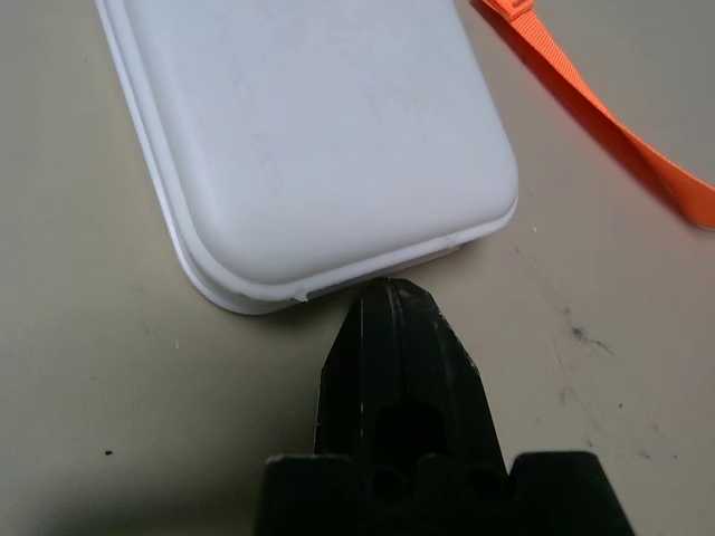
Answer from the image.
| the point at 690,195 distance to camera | 17 centimeters |
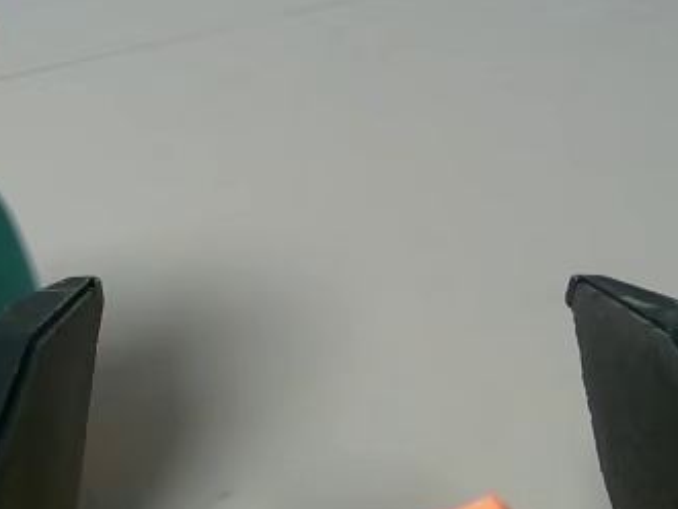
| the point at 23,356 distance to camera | 9 centimeters |
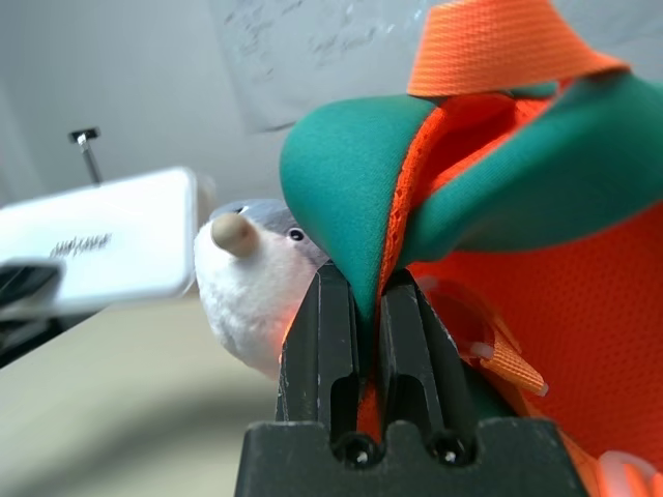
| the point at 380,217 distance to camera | 10 centimeters |
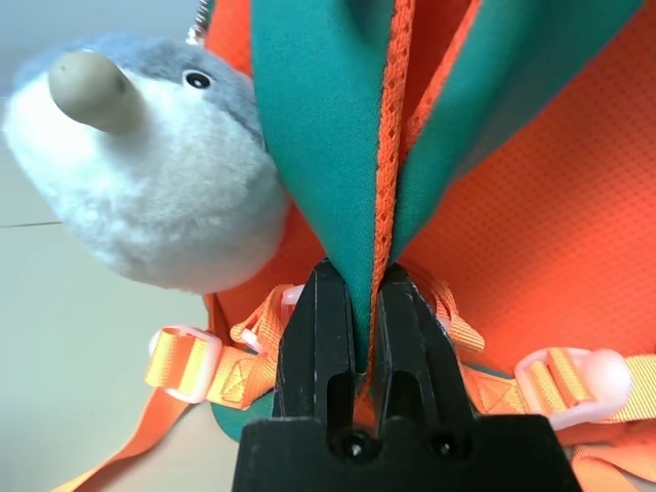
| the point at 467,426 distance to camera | 6 centimeters |
